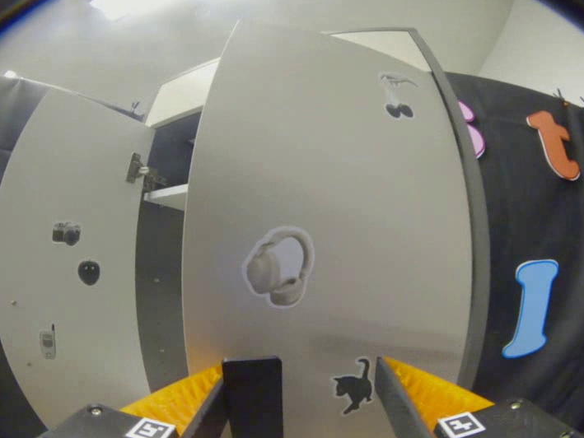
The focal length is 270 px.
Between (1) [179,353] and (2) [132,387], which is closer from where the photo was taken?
(2) [132,387]

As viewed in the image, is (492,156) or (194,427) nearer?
(194,427)

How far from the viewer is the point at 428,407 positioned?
0.235ft

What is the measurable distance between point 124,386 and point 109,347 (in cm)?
9.0

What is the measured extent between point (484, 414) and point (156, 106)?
2.140 feet

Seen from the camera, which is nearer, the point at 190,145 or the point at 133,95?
the point at 190,145

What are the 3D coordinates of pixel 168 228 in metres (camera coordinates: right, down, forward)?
(-0.257, 0.016, 0.507)

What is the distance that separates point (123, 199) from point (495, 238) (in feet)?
2.69

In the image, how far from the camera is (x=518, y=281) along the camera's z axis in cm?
48.9

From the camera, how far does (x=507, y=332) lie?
0.48 meters

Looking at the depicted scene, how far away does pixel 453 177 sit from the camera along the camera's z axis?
232mm

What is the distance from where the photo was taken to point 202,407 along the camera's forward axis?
0.08 m

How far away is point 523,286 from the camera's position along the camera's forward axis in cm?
48.1

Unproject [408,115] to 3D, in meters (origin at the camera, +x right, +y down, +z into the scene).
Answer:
(0.115, -0.123, 0.231)

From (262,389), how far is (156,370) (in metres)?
0.44

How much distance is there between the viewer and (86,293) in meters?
0.30

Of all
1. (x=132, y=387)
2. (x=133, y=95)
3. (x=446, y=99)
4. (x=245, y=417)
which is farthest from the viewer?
(x=133, y=95)

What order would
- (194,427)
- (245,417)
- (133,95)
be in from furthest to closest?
(133,95), (245,417), (194,427)

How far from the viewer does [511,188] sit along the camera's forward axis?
20.57 inches

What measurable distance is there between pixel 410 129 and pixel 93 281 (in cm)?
47.4

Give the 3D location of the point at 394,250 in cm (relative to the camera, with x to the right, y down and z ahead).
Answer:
(7.8, 2.6, 18.8)

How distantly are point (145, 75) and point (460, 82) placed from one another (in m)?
1.36

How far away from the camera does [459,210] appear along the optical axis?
0.733ft
